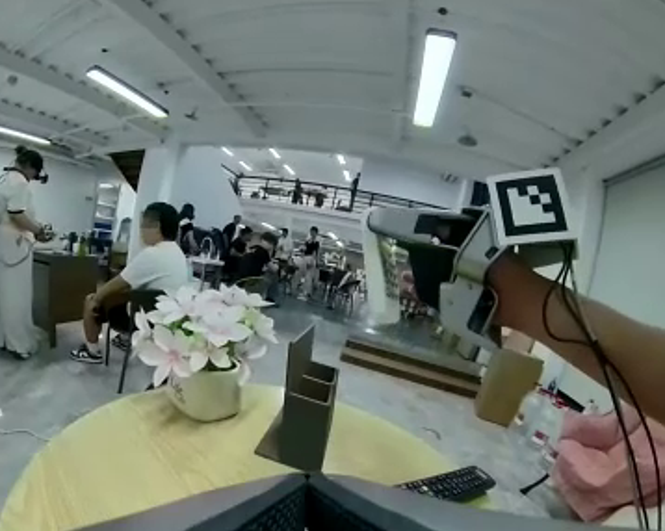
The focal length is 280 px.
Weighing pixel [400, 184] against the container at [311, 403] for camera distance, the nearer is the container at [311, 403].
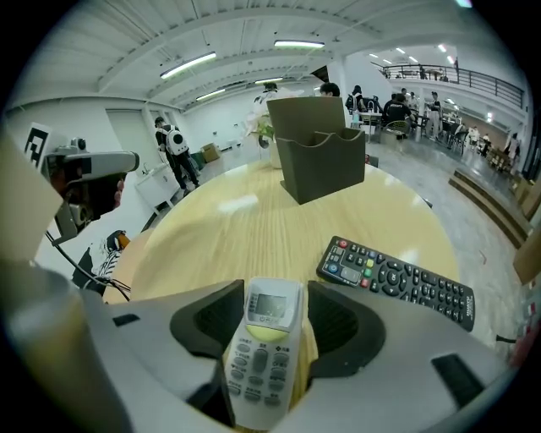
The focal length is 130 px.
Weighing pixel [165, 238] against pixel [358, 236] for camera distance, the nearer is pixel [358, 236].
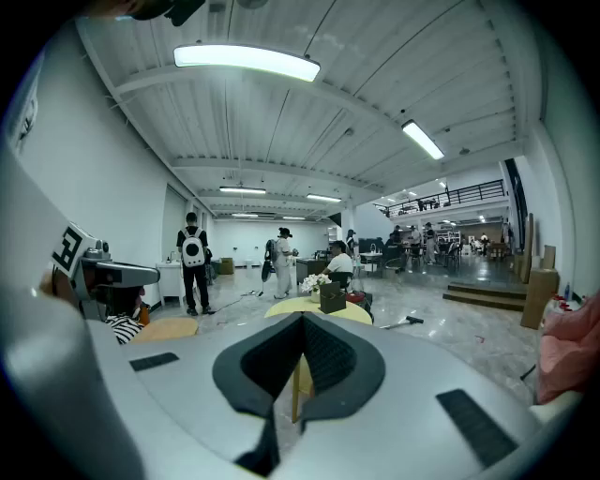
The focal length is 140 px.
Weighing the container at [331, 298] against pixel [307, 136] for camera distance, the nearer is the container at [331, 298].
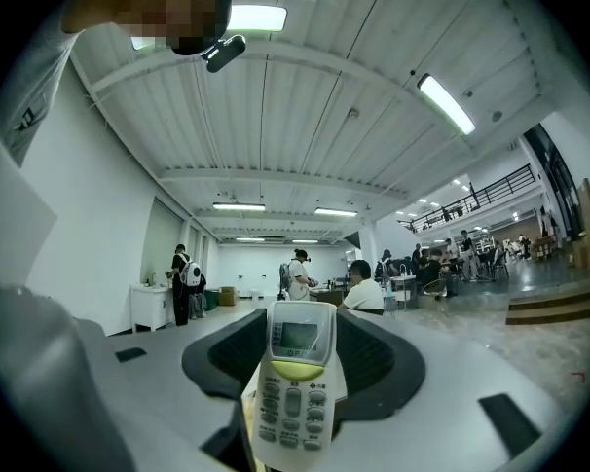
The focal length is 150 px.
Weighing pixel [417, 315] against pixel [333, 122] for camera distance, the nearer is pixel [333, 122].
